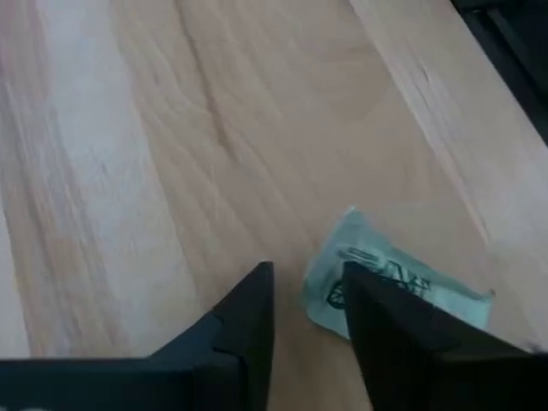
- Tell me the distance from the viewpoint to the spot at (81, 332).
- 9.8 cm
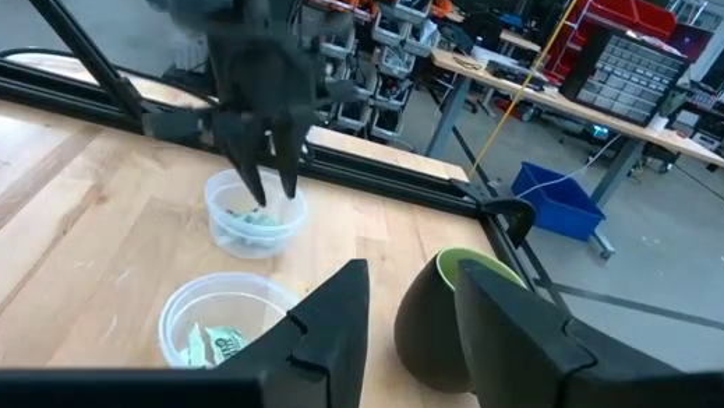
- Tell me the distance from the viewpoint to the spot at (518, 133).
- 416.0 cm
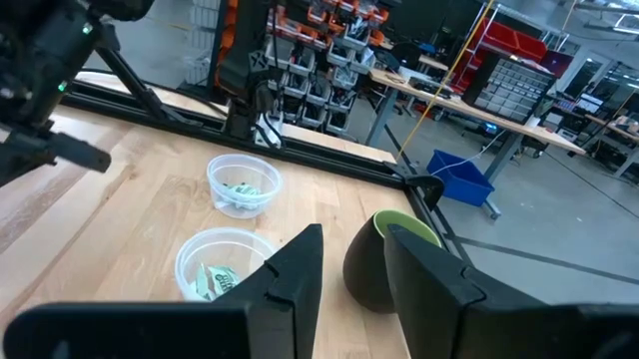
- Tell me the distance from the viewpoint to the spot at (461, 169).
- 292.4 cm
